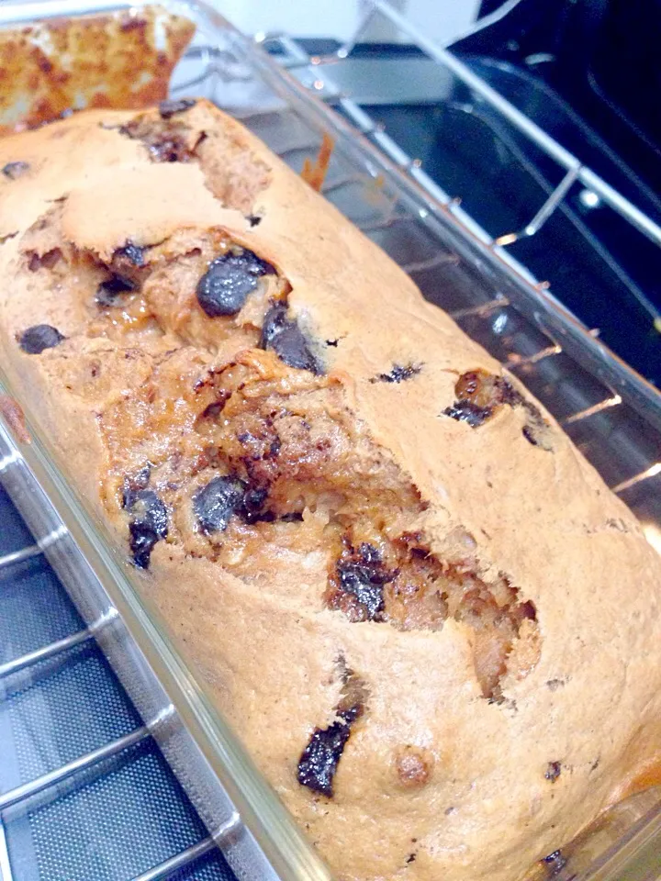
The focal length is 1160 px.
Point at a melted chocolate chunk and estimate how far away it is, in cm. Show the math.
Position in the image: (326, 752)
Edges: (308, 787), (356, 705)
Size in the image = sqrt((356 - 308)^2 + (787 - 705)^2) = 95 px
Physical size ≈ 1.7 cm
Distance = focal length * physical size / size in the image = 1160 * 1.7 / 95 = 20.8 cm
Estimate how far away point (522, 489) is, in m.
0.226
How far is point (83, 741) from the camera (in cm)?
22.7
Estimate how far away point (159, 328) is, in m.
0.239
